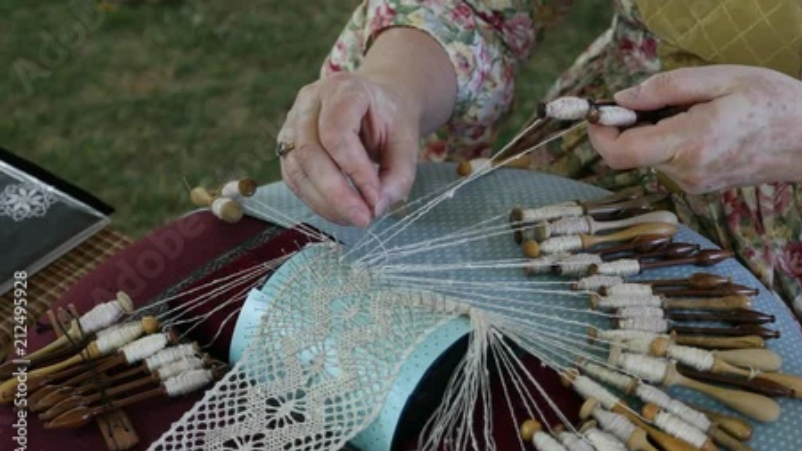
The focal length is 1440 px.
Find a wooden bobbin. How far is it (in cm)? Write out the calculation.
Location: (594, 239)
Edges: (523, 252), (676, 227)
Apparent size = √((676 - 523)² + (252 - 227)²) = 155 px
Real size ≈ 9.5 cm
Depth = focal length × real size / apparent size = 1440 × 9.5 / 155 = 88.3 cm
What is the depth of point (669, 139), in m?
0.801
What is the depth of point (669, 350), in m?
0.812
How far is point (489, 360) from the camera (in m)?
0.826
